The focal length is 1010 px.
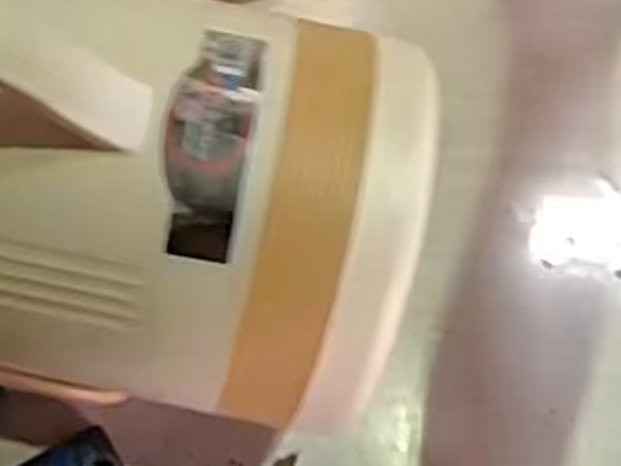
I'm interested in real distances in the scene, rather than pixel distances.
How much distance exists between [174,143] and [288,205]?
43mm

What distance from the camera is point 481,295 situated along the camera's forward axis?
0.52 m

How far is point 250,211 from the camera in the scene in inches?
12.93

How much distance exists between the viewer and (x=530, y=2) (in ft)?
1.88

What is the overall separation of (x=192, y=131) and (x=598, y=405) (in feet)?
0.91

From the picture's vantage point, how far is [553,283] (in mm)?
525

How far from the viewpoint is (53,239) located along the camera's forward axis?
13.34 inches

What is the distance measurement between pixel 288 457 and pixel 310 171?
194 millimetres

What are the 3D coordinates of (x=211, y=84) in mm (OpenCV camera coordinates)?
(-33, -49, 335)

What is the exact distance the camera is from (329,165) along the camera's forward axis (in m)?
0.34

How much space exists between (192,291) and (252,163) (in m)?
0.05

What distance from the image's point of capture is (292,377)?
0.35m

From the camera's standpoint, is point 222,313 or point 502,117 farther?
point 502,117

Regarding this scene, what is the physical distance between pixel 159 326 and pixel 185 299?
15 mm

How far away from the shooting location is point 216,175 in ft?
1.08

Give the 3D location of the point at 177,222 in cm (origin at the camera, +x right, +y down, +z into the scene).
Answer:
(-4.4, -0.4, 32.7)

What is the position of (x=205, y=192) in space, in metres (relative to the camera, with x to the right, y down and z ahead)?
(-0.034, -0.013, 0.328)

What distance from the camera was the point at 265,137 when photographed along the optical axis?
333mm
